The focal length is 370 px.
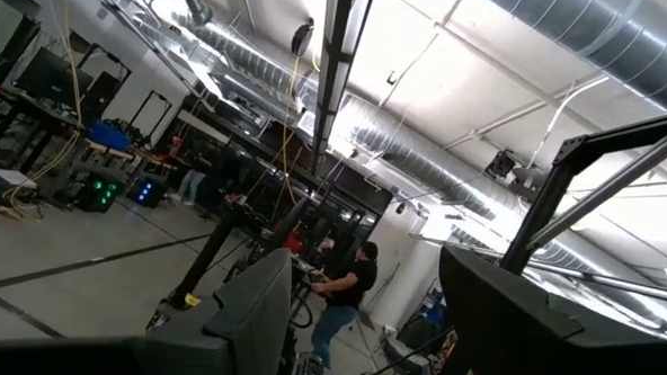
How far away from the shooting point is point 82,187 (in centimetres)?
427.5

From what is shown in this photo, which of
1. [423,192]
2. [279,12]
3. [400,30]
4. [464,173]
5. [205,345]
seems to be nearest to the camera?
[205,345]

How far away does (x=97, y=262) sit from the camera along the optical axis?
3320 mm

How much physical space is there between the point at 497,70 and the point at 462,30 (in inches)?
17.48

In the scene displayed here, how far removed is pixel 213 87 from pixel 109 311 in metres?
4.16

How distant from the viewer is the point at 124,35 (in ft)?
17.72

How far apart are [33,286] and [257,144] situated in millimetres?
3898

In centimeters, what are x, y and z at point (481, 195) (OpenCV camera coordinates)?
(188.4, 10.2, 464.1)

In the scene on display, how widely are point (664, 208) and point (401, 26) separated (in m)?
2.76

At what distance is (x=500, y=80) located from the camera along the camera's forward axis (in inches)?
118.96

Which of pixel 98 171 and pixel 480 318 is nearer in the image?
pixel 480 318

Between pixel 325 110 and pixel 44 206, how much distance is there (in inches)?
123.24

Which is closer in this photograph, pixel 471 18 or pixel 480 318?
pixel 480 318

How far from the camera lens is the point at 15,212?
3325 mm

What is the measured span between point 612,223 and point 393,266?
290.7 centimetres

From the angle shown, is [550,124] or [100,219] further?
[100,219]

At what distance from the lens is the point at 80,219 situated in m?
4.00

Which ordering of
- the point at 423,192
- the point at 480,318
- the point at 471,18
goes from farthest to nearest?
the point at 423,192 > the point at 471,18 > the point at 480,318

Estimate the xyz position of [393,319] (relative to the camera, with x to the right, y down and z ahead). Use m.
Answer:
(0.905, 1.982, 5.440)

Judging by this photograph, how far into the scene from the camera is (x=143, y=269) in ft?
12.20

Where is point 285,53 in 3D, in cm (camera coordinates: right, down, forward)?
(-61.0, -170.6, 467.4)

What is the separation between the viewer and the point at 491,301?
0.08 m

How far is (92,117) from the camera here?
14.050 feet
